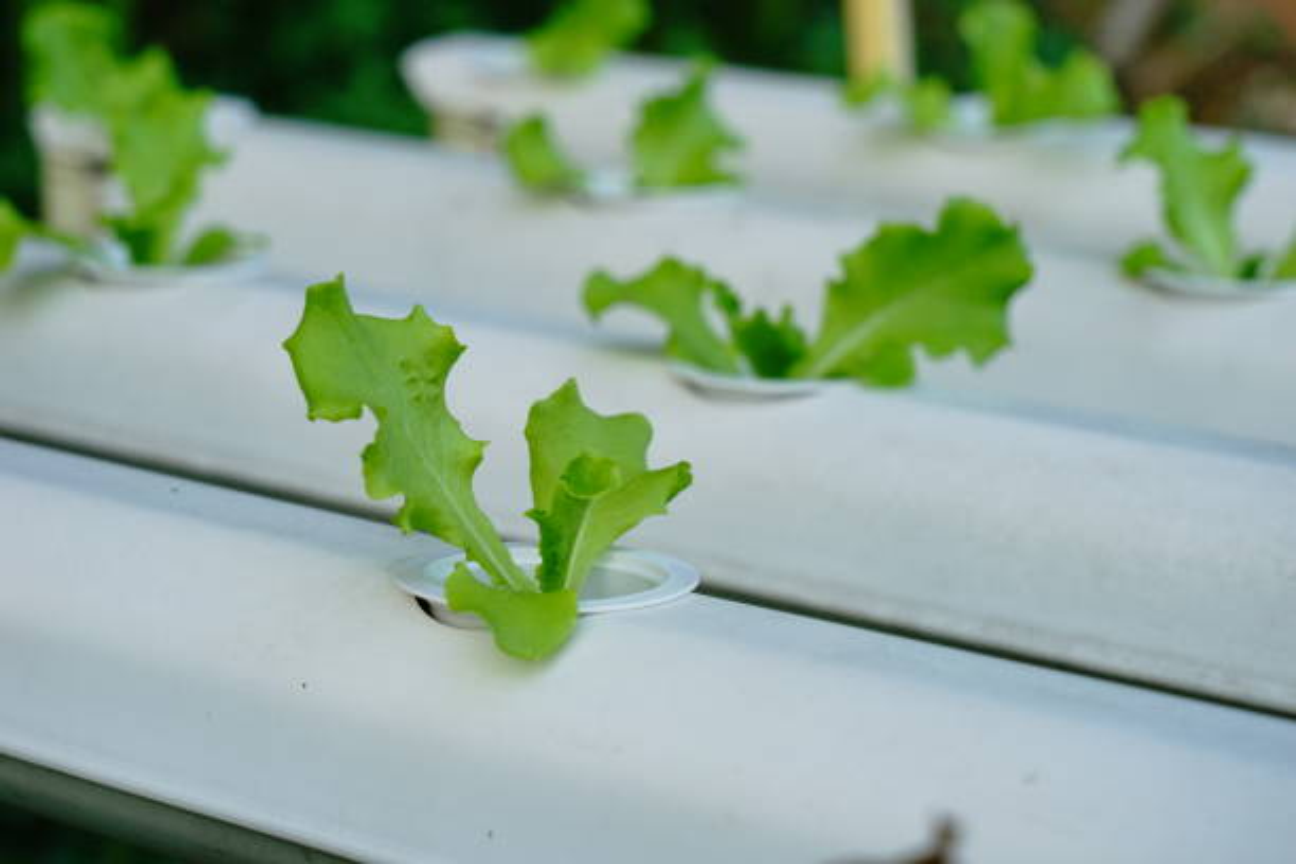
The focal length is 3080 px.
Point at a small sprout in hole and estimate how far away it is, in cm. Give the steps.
Location: (856, 306)
Edge pixels: (589, 314), (1030, 276)
Apparent size = sqrt((1030 - 589)**2 + (314 - 276)**2) = 443 px
Actual size ~ 9.0 cm
Depth = focal length * actual size / apparent size = 3080 * 9.0 / 443 = 62.6 cm
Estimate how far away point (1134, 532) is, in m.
0.601
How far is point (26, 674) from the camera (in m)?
0.541
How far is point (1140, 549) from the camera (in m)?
0.599
